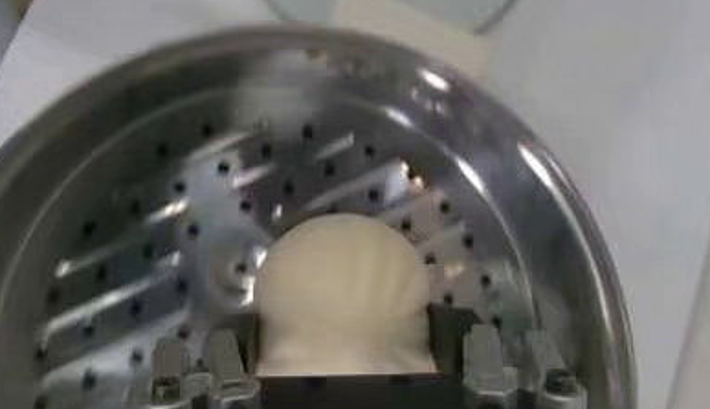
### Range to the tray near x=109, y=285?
Depth: 29.7 cm.

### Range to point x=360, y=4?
Depth: 29.4 cm.

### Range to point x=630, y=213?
Depth: 52.0 cm.

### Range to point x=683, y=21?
Depth: 54.6 cm.

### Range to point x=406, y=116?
Depth: 30.1 cm.

